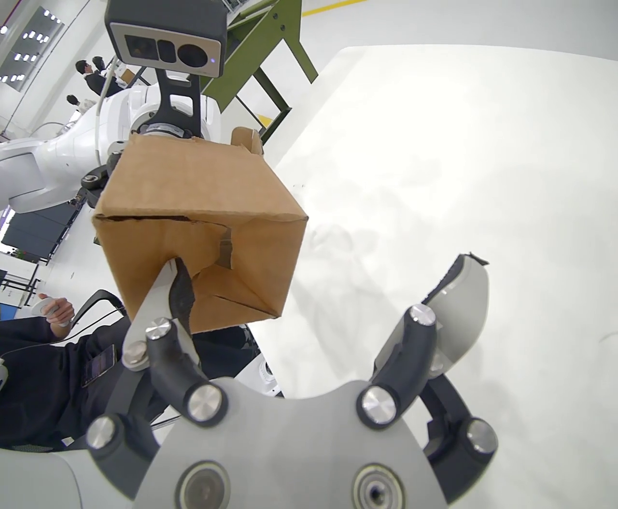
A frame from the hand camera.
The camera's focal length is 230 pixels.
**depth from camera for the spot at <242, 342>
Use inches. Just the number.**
37.8

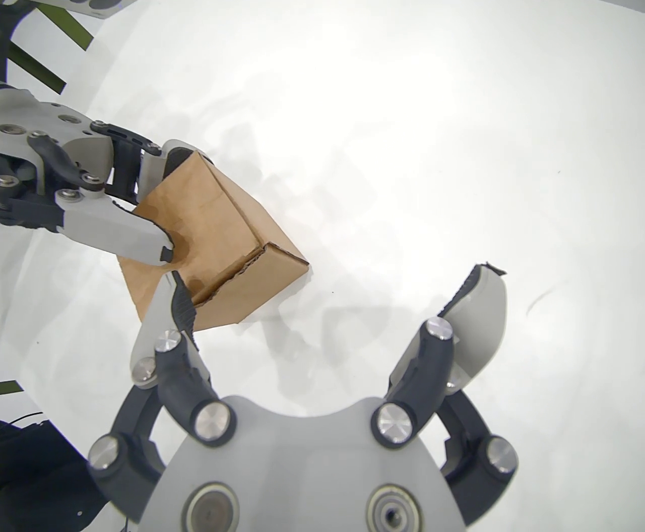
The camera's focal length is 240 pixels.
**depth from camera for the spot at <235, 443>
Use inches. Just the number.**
2.1

